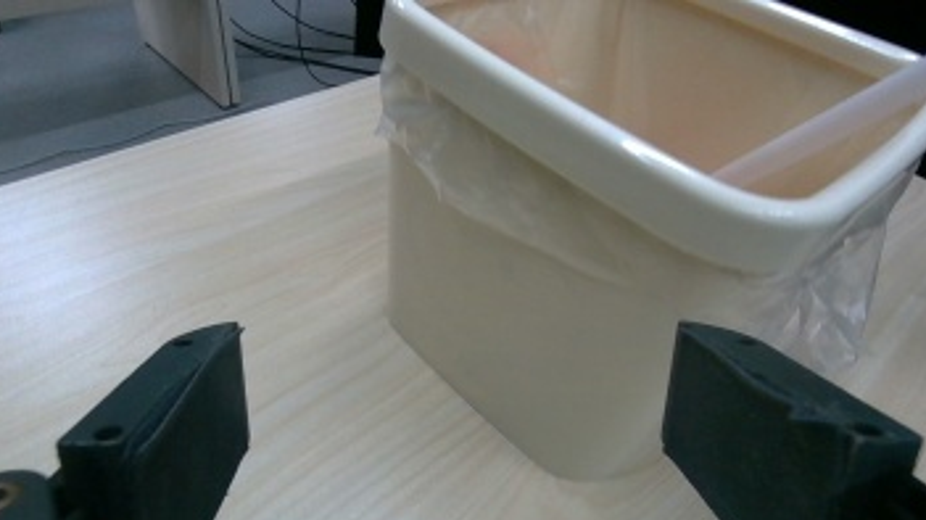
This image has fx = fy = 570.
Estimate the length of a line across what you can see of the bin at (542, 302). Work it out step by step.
Physical size ≈ 18.4 cm
Edge pixels: (389, 240), (882, 240)
Size in the image = 882 - 389 = 493 px
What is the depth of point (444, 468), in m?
0.240
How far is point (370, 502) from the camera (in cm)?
22.7
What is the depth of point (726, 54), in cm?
24.9
